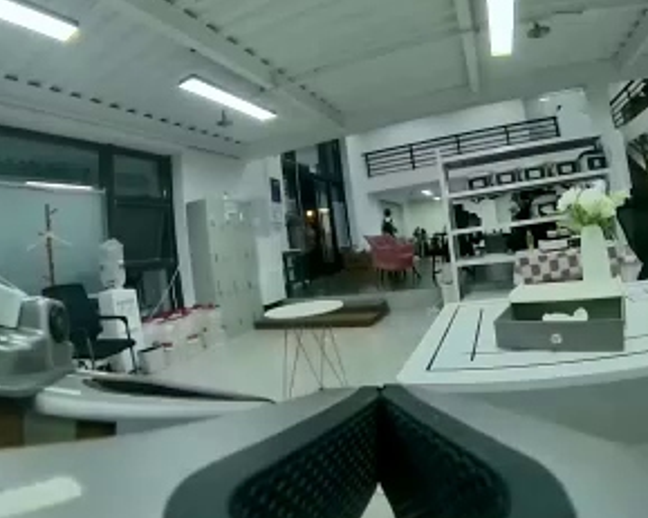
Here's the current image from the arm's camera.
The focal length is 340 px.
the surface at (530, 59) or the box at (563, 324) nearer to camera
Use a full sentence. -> Of the surface at (530, 59) and the box at (563, 324), the shallower in depth is the box at (563, 324).
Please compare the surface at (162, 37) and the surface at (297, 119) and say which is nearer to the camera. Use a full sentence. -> Out of the surface at (162, 37) and the surface at (297, 119), closest to the camera is the surface at (162, 37).
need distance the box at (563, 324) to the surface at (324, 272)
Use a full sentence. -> The direct distance between the box at (563, 324) and the surface at (324, 272) works out to 434 centimetres.
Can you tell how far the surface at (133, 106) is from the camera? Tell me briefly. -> The depth of the surface at (133, 106) is 348 centimetres.
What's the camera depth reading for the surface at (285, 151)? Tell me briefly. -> The surface at (285, 151) is at a depth of 463 centimetres.
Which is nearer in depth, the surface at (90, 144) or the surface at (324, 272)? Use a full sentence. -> Of the surface at (90, 144) and the surface at (324, 272), the lower depth value goes to the surface at (90, 144).
